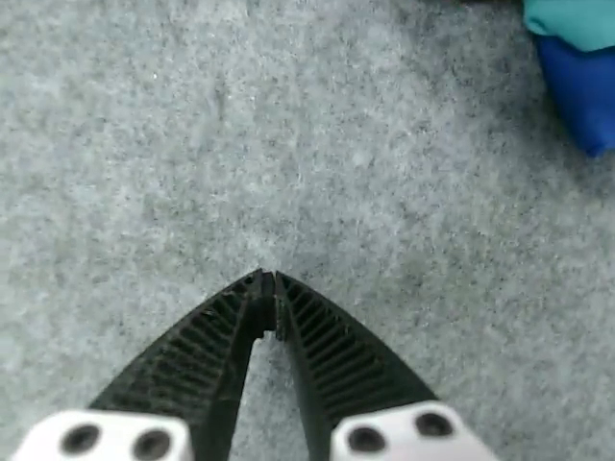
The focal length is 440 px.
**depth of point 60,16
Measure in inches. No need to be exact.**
Approx. 5 inches

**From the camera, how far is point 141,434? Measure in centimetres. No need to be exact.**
Approx. 7 centimetres

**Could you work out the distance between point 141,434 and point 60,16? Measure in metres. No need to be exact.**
Approx. 0.13 metres

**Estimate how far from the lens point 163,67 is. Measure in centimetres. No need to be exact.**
Approx. 14 centimetres

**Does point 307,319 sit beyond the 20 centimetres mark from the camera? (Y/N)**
N

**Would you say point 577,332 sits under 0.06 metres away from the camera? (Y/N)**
N

